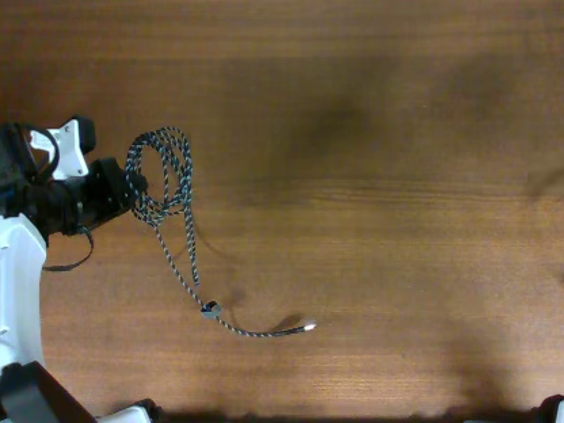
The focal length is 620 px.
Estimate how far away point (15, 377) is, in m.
0.420
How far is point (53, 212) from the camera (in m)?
0.627
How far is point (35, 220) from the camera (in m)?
0.584
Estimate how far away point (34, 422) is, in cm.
41.4
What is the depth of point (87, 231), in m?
0.757
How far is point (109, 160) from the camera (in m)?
0.725
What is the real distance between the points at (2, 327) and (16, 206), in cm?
13.3
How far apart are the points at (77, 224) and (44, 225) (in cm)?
10.5
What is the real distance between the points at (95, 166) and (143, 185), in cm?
10.4
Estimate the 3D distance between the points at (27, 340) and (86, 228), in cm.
29.3
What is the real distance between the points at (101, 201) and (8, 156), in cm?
12.2
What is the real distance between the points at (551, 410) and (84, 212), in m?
0.575
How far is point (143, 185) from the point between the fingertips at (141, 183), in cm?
0.8
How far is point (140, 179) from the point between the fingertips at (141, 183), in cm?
0.9
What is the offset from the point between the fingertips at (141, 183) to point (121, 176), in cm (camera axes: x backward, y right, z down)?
4.0, -1.5, -0.9
